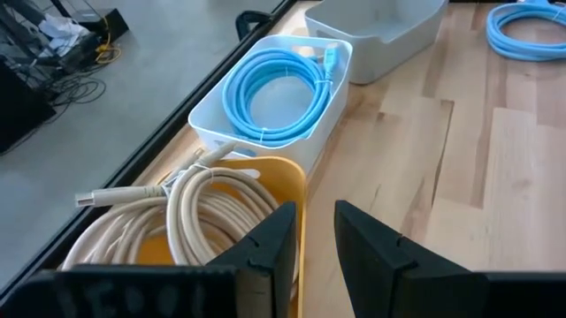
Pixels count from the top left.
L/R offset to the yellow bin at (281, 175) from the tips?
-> 0.014 m to the left.
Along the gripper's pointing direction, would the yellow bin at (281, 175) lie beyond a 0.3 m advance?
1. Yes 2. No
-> 2.
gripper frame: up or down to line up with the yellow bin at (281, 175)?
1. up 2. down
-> 2.
